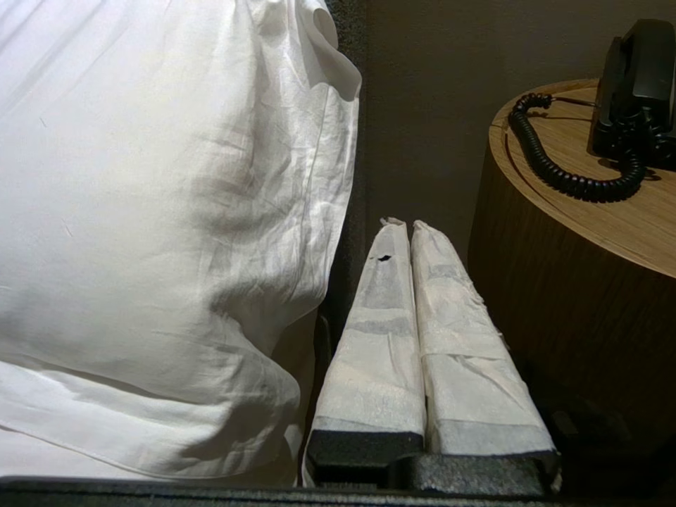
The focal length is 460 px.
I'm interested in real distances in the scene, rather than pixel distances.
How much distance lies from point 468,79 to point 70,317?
2.042 feet

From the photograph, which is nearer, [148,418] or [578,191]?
[148,418]

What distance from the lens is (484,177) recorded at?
1.484 feet

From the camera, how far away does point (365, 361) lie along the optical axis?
0.085 meters

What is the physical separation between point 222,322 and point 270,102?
195 mm

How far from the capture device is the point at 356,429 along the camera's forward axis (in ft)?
0.238

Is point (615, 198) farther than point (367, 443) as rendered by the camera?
Yes

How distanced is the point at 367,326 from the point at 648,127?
0.413m

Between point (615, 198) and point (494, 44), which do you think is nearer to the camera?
point (615, 198)

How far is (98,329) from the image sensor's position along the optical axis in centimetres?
25.3

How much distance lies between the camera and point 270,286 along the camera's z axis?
1.031 feet

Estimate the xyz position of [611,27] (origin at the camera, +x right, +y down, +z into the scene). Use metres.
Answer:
(0.375, -0.309, 0.609)

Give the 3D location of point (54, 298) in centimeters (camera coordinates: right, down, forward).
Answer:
(-15.1, 2.4, 25.5)

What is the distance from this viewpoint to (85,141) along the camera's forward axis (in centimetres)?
29.3

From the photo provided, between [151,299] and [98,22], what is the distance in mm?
234

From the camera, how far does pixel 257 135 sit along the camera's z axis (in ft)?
1.152

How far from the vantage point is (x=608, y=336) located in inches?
13.63
